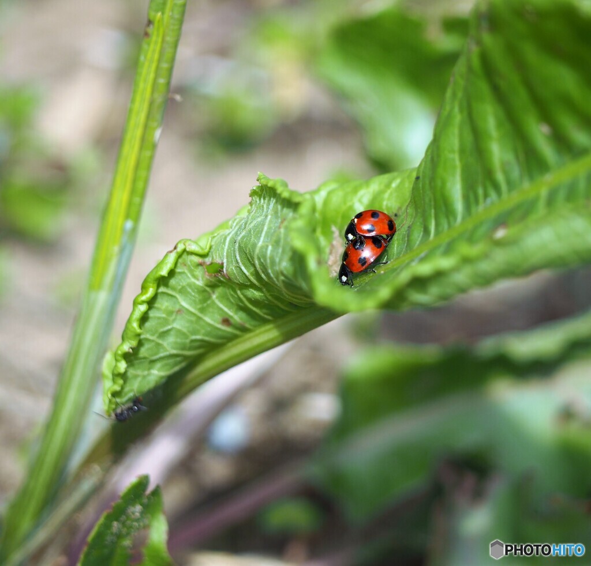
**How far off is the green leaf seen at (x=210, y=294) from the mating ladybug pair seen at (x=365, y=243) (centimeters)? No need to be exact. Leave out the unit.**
2

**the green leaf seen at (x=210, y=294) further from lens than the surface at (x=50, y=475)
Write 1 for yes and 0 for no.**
0

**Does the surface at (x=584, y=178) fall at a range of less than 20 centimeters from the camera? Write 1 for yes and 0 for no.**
1

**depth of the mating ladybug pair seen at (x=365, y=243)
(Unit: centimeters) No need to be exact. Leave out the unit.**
12

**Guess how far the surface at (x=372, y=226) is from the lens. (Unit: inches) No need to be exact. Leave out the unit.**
5

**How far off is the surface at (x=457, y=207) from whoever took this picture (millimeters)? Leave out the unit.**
111

